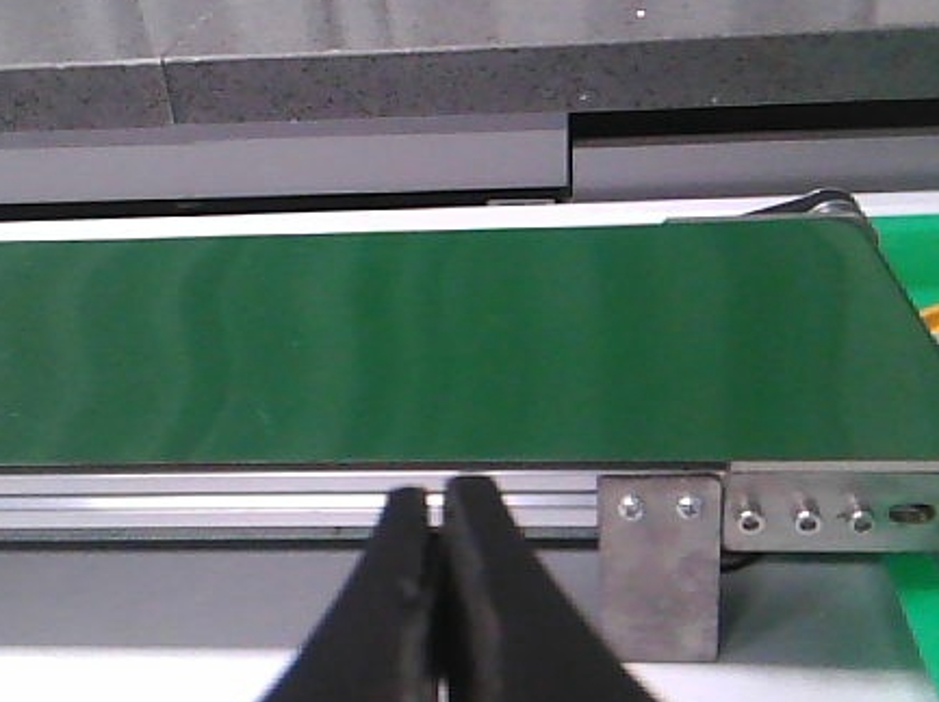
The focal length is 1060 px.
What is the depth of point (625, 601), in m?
0.31
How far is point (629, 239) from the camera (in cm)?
40.4
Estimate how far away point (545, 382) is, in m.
0.33
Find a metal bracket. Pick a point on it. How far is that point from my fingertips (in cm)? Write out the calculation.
Where the fingertips would meet: at (452, 562), depth ≈ 11.7 cm
Metal bracket: at (658, 518), depth ≈ 29.0 cm
Forward = object depth - fingertip depth = 29.0 - 11.7 = 17.3 cm
Right of the fingertips ≈ 5.7 cm
Down from the fingertips ≈ 3.5 cm
Distance = sqrt(forward^2 + right^2 + down^2) = sqrt(17.3^2 + 5.7^2 + 3.5^2) = 18.5 cm
